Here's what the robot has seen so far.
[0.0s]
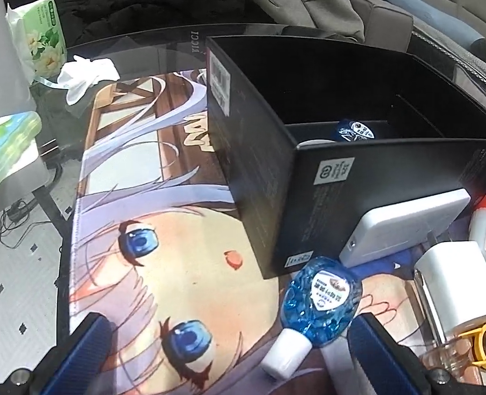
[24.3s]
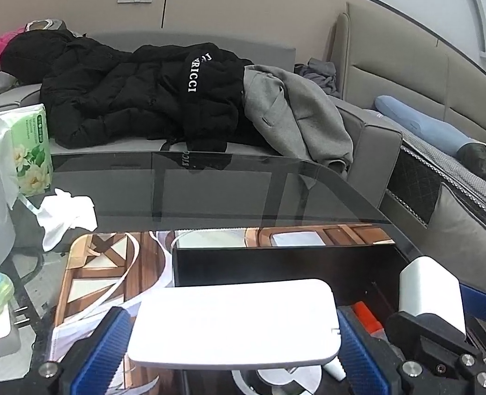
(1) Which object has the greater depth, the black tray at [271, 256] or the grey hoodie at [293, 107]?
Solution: the grey hoodie
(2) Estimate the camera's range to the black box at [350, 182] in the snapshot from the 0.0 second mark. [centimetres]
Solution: 9.2 centimetres
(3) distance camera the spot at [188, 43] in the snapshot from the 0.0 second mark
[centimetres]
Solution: 38.0 centimetres
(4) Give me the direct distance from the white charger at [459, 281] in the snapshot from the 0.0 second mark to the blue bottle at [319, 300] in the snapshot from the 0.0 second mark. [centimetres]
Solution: 7.3 centimetres
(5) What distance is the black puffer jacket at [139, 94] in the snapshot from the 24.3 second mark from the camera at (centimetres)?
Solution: 74.6 centimetres
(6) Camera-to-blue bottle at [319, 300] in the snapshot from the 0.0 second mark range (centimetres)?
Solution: 10.4 centimetres
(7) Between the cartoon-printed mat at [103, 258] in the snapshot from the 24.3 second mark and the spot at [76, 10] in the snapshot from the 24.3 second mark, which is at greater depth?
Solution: the spot at [76, 10] in the snapshot from the 24.3 second mark
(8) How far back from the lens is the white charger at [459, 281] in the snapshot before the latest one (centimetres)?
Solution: 10.3 centimetres
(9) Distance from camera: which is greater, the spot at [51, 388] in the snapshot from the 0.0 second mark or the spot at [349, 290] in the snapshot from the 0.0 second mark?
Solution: the spot at [349, 290] in the snapshot from the 0.0 second mark
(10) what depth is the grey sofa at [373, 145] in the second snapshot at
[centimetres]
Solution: 84.7 centimetres
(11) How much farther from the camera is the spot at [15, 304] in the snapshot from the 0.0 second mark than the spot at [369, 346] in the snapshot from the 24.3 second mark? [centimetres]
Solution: 41.7 centimetres
